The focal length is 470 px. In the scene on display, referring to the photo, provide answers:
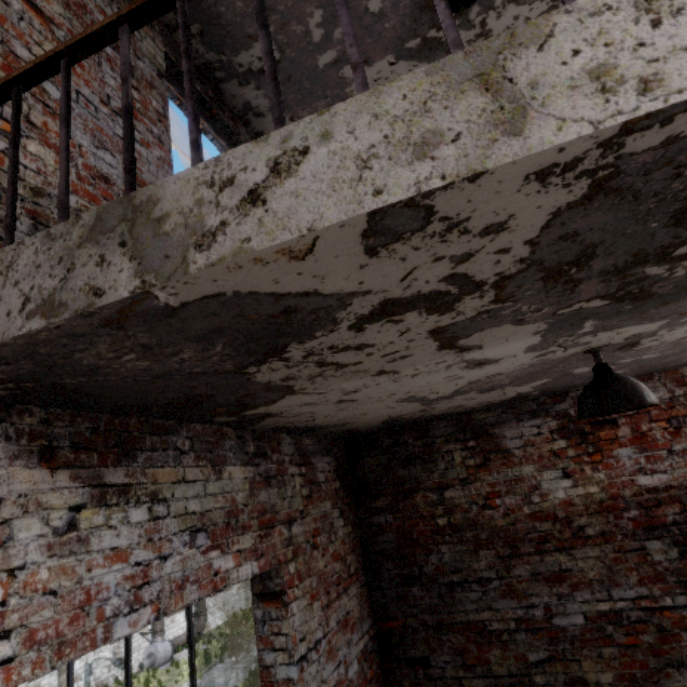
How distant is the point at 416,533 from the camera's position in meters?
5.29

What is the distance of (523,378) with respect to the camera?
366 cm

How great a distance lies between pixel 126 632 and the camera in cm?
216

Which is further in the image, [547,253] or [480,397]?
[480,397]

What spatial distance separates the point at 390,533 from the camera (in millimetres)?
5379

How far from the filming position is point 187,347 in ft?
5.29

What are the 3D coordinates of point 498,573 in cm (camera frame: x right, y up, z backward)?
(156, -232, -497)

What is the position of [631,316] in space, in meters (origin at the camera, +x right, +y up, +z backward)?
(1.39, 0.14, -2.35)

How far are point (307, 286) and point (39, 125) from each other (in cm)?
207

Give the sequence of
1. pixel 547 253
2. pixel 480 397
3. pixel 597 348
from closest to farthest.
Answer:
pixel 547 253
pixel 597 348
pixel 480 397

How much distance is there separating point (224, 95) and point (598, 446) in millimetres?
5276

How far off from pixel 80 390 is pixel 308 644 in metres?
2.92

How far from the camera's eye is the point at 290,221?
3.47ft

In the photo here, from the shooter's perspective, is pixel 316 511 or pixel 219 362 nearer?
pixel 219 362

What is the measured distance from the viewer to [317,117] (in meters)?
1.10

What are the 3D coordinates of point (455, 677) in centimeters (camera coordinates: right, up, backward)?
(110, -331, -490)

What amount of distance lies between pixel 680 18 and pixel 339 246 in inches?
30.4

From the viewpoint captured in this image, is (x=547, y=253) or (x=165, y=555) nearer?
(x=547, y=253)

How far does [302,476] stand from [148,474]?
2048 millimetres

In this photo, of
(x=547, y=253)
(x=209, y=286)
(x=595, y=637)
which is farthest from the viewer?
(x=595, y=637)

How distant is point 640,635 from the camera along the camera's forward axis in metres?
4.51

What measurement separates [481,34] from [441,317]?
435cm

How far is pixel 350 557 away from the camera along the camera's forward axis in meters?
5.00
